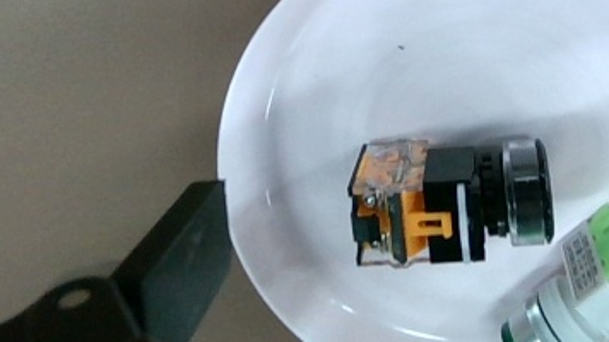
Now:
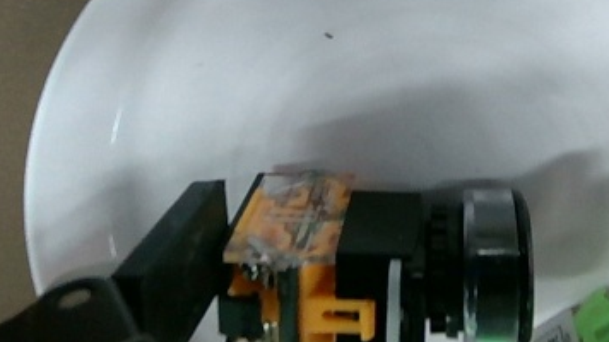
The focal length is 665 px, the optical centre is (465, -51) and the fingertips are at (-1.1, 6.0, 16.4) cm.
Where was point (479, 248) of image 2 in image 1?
[515, 177]
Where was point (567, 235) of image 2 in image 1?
[576, 168]
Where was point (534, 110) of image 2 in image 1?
[545, 82]
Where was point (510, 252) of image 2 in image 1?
[535, 177]
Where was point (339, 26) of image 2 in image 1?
[407, 40]
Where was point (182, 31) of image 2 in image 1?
[303, 56]
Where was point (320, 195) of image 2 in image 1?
[407, 153]
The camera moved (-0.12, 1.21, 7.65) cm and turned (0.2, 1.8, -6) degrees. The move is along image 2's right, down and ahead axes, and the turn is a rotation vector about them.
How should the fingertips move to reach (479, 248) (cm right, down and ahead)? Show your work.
In image 1: (515, 177)
Lens distortion: small
With the camera's turn undone = (515, 177) rotated by (-0.2, -1.8, 6) degrees = (470, 182)
Disparity in y = 182 - 248 = -66 px
Pixels from centre = 182 - (-51) = 233 px
Depth = (focal length * move down - pixels from centre * move ahead) / disparity = (665 * 1.21 - 233 * 7.65) / (-66) = (804.65 - 1782.45) / (-66) = -977.8 / (-66) = 14.8 cm
Right of the camera = (x - centre x) * depth / focal length = (479 - 465) * 14.8 / 665 = 0.3 cm
Down from the camera = (y - centre y) * depth / focal length = (248 - (-51)) * 14.8 / 665 = 6.7 cm
Offset = (right, down, depth) - fingertips = (0.3, 6.7, 14.8) - (-1.1, 6.0, 16.4) = (1.4, 0.7, -1.6) cm
Between the fingers? yes
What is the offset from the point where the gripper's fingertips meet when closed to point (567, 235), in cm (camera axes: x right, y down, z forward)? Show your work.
In image 1: (576, 168)
Lens distortion: small
With the camera's turn undone = (576, 168) rotated by (-0.2, -1.8, 6) degrees = (531, 179)
Disparity in y = 179 - 235 = -56 px
Pixels from centre = 179 - (-51) = 230 px
Depth = (focal length * move down - pixels from centre * move ahead) / disparity = (665 * 1.21 - 230 * 7.65) / (-56) = (804.65 - 1759.5) / (-56) = -954.85 / (-56) = 17.1 cm
Right of the camera = (x - centre x) * depth / focal length = (567 - 465) * 17.1 / 665 = 2.6 cm
Down from the camera = (y - centre y) * depth / focal length = (235 - (-51)) * 17.1 / 665 = 7.4 cm
Offset = (right, down, depth) - fingertips = (2.6, 7.4, 17.1) - (-1.1, 6.0, 16.4) = (3.7, 1.4, 0.7) cm
Between the fingers? maybe
